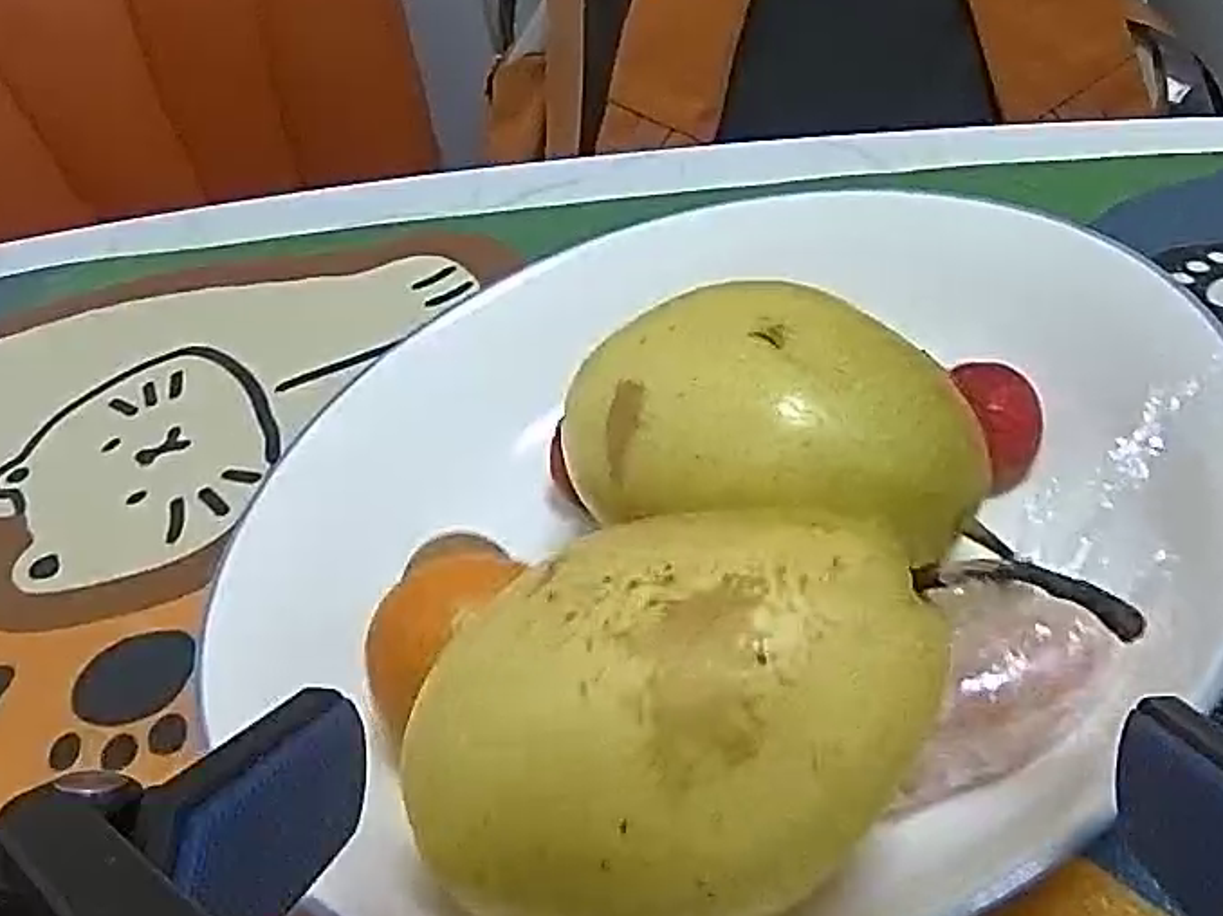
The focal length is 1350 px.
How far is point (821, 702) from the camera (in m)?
0.166
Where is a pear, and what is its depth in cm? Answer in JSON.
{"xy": [671, 729], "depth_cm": 16.4}
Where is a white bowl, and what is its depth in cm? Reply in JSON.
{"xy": [1151, 493], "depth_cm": 24.0}
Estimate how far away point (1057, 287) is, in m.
0.279
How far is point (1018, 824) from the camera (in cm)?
18.4
